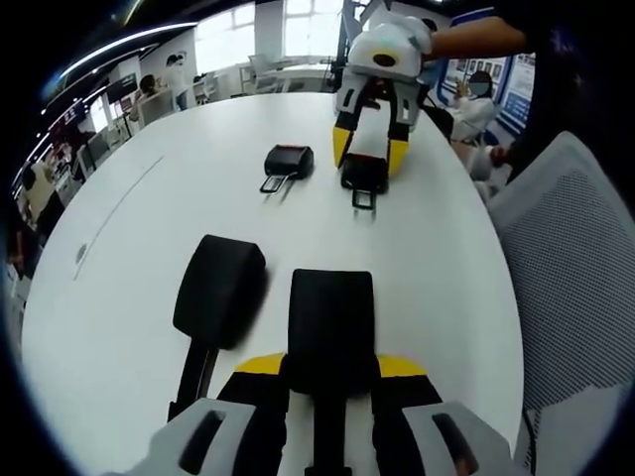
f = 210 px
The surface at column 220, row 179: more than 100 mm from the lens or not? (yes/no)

yes

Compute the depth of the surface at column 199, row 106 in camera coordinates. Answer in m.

0.526 m

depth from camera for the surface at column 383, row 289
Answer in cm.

15.6 cm

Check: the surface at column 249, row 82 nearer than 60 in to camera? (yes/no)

no

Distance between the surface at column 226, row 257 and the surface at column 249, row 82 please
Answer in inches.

152.5 in

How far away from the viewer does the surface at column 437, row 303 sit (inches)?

5.9 in

